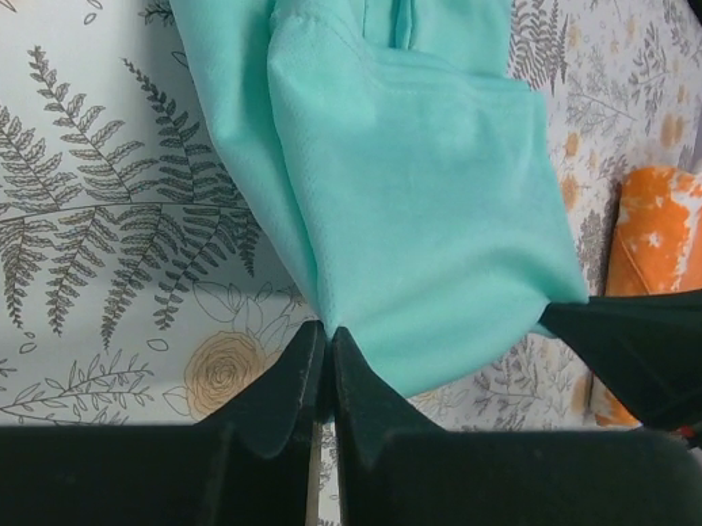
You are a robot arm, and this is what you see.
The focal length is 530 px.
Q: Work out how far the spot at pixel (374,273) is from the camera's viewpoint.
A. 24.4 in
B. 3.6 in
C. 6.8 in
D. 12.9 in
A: C
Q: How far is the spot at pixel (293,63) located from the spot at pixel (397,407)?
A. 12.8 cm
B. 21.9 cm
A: A
